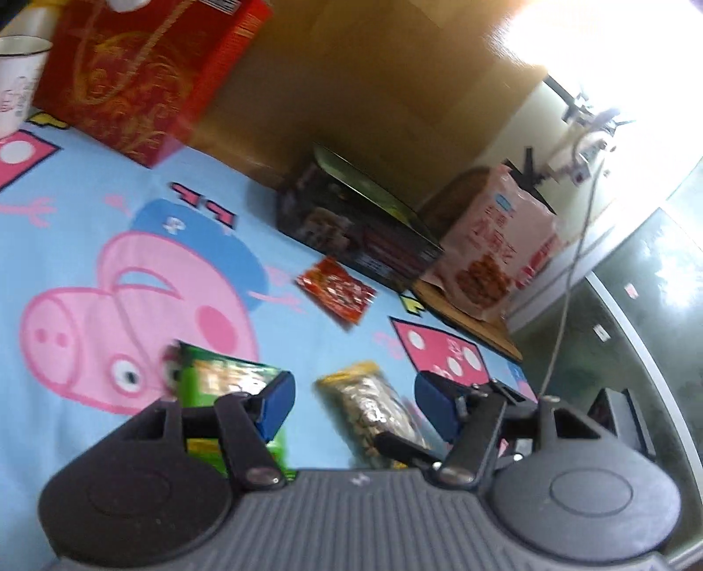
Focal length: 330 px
Between the large red box near (140, 74) and the pink snack bag near (496, 250), the one lying at greater depth is the pink snack bag.
Of the spot at (454, 218) and the dark open box near (351, 219), the one in front from the camera's view is the dark open box near (351, 219).
The picture puts the blue cartoon-pig cloth near (88, 229) at a depth of seventeen centimetres.
